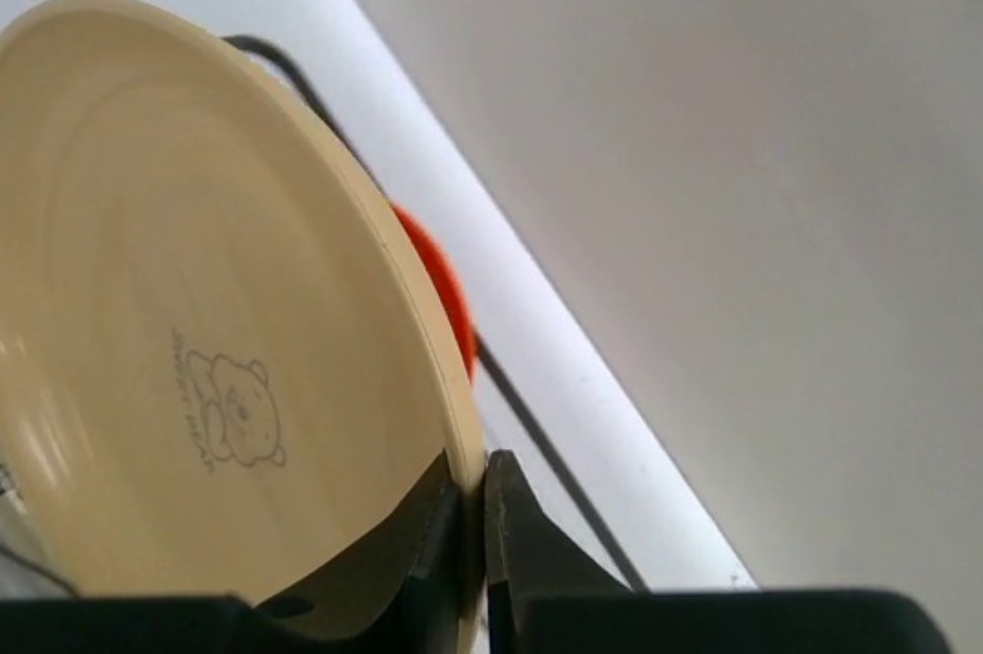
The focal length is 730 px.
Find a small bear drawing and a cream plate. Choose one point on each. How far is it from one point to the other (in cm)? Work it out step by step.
Small bear drawing: pixel (240, 419), depth ≈ 20.1 cm
Cream plate: pixel (220, 369), depth ≈ 20.0 cm
Gap across the image ≈ 1.5 cm
Depth gap = 20.1 - 20.0 = 0.1 cm
Straight-line distance = √(gap across the image² + depth gap²) = √(1.5² + 0.1²) = 1.5 cm
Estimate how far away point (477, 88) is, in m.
0.532
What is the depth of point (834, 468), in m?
0.532
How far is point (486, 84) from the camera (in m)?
0.526
